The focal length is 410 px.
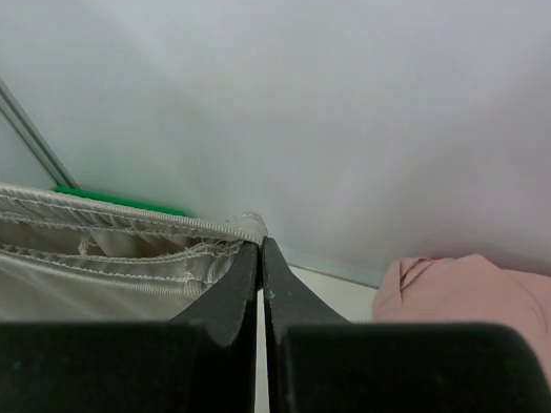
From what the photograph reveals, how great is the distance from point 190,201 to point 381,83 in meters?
0.467

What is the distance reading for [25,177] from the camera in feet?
2.885

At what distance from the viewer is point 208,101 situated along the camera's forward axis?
22.89 inches

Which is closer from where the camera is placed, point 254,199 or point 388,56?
point 388,56

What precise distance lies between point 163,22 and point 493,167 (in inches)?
17.31

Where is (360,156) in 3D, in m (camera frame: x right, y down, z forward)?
(0.112, -0.068, 0.548)

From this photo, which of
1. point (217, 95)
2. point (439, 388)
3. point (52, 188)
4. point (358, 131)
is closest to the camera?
point (439, 388)

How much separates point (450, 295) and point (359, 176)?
0.632 ft

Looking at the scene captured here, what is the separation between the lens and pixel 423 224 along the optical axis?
598mm

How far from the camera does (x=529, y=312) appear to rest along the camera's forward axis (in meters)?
0.502

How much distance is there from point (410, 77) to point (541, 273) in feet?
1.151

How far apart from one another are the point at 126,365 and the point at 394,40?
17.47 inches

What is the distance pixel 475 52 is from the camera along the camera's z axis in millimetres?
392

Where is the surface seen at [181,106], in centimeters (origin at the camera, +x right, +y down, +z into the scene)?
(-14.2, -15.1, 61.1)

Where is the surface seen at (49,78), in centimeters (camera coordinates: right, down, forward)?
(-38.9, -22.2, 68.7)

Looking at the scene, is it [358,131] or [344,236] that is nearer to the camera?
[358,131]

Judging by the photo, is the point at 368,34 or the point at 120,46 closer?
the point at 368,34

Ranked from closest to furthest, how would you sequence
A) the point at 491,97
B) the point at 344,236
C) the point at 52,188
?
the point at 491,97 → the point at 344,236 → the point at 52,188

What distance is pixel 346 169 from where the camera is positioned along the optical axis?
57.6 cm

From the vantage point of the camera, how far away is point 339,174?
589mm

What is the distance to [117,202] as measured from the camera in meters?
0.891

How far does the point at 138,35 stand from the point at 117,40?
0.043 m

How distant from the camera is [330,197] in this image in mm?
631
